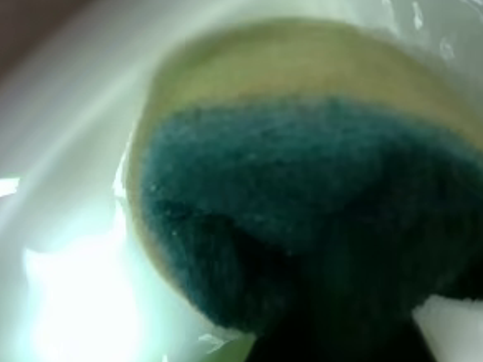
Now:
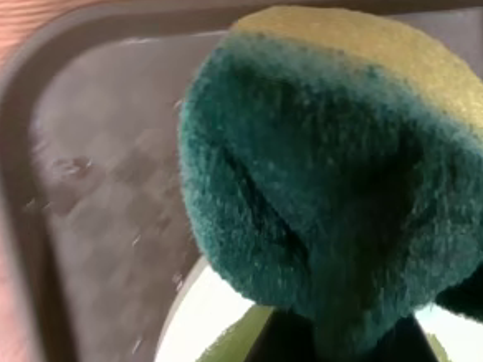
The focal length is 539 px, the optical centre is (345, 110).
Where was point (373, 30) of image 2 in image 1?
moved
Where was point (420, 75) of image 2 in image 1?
moved
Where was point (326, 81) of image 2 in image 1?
moved
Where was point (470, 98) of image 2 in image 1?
moved
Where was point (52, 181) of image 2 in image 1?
out of view
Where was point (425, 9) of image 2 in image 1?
out of view
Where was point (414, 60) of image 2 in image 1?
moved
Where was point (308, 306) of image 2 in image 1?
on the gripper
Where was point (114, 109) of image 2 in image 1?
out of view
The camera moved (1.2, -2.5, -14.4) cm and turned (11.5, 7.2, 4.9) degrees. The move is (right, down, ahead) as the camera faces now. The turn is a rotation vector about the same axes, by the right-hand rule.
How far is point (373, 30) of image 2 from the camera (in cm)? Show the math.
In image 1: it moved, so can't triangulate
Estimated depth ~ 8.1 cm
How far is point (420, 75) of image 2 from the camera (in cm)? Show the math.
In image 1: it moved, so can't triangulate
Estimated depth ~ 7.5 cm
